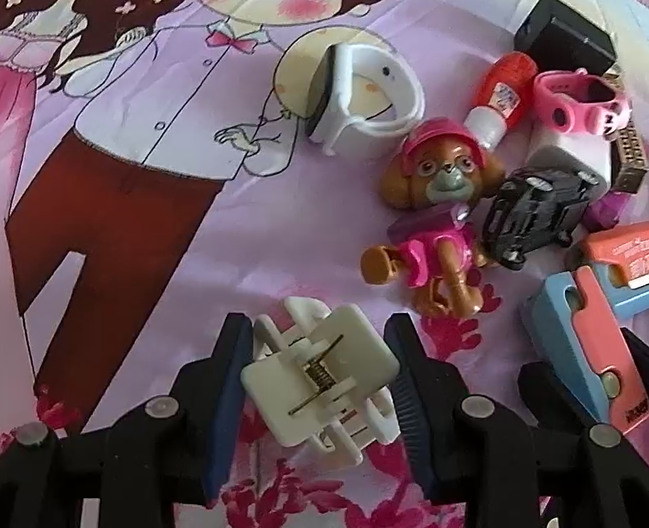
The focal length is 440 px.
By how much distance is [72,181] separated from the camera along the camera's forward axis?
162 millimetres

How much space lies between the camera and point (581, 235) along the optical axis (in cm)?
18.8

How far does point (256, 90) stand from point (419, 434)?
0.165 m

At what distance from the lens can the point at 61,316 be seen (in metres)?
0.146

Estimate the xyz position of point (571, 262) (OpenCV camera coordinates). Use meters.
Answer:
(0.112, 0.002, 0.176)

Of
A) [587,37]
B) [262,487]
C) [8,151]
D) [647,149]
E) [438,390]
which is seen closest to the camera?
[438,390]

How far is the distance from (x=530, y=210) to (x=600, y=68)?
5.10 inches

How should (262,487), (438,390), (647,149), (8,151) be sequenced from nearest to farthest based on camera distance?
(438,390)
(262,487)
(8,151)
(647,149)

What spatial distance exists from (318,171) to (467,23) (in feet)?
0.462

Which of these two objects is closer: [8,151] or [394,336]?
[394,336]

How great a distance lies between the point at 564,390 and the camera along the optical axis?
141 mm

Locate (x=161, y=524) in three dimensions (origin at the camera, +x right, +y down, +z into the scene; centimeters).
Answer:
(-2.3, 3.9, 5.3)

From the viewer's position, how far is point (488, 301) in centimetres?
17.1

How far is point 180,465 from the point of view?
6.9cm

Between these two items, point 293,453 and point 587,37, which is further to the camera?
point 587,37

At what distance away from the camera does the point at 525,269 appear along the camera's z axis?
17.7 centimetres

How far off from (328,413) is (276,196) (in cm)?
9.8

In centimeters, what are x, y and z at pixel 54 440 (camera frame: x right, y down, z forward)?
(-5.1, 3.5, 6.7)

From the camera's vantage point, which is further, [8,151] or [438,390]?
[8,151]

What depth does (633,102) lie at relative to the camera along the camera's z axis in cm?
22.3

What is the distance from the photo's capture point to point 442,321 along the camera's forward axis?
0.166 m

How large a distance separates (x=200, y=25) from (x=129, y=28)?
4.0 cm

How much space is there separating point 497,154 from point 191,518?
0.202m
